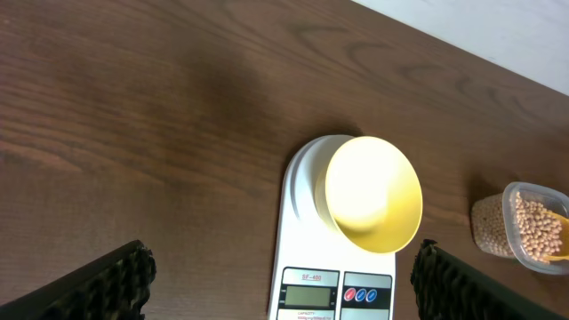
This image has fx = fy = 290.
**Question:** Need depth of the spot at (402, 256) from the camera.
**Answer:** around 38.1cm

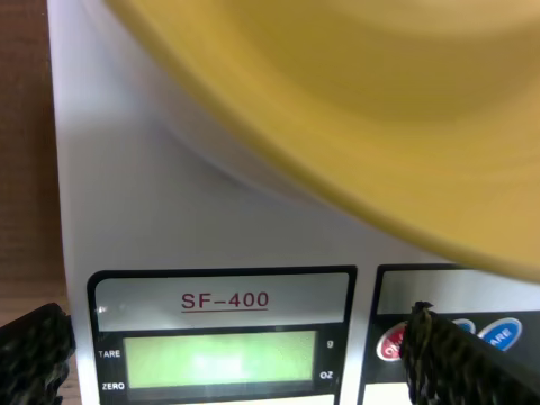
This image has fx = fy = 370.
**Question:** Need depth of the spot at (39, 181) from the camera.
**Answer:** around 9.9cm

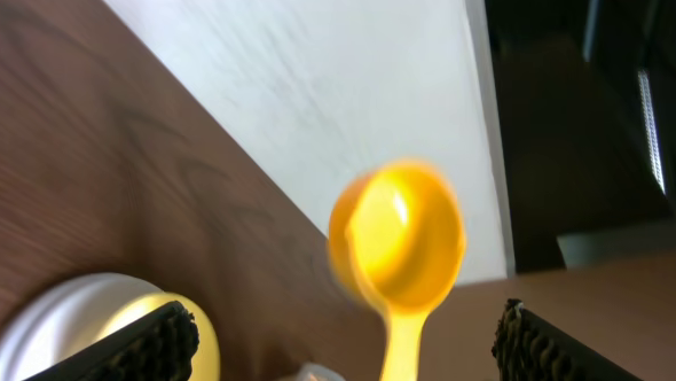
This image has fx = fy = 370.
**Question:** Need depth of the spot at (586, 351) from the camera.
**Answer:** around 6.9cm

